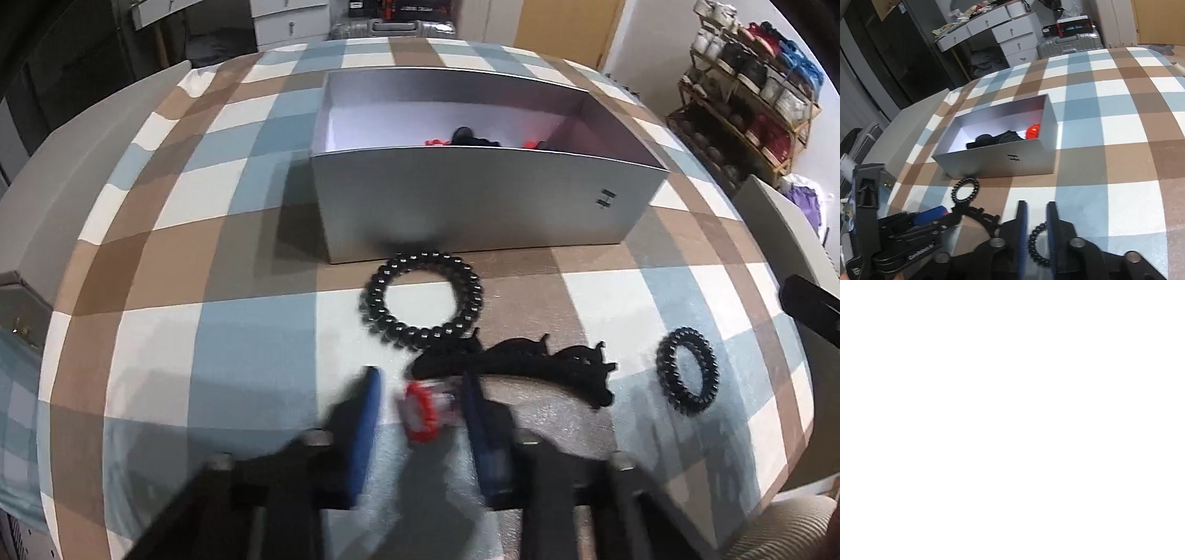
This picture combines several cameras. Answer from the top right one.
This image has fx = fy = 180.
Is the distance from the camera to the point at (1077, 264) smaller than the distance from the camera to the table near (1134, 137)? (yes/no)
Yes
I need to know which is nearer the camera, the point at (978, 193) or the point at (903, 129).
The point at (978, 193)
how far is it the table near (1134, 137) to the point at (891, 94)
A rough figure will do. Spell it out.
Three hundred three centimetres
